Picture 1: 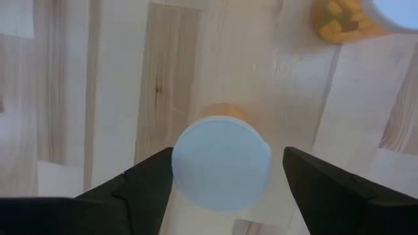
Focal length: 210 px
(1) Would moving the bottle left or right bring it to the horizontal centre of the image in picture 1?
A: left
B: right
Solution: A
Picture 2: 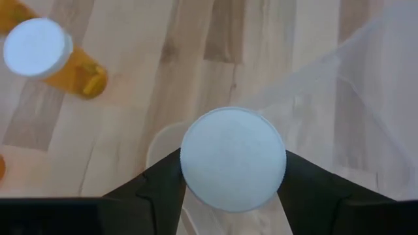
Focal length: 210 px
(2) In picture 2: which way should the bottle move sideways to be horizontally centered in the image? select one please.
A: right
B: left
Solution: A
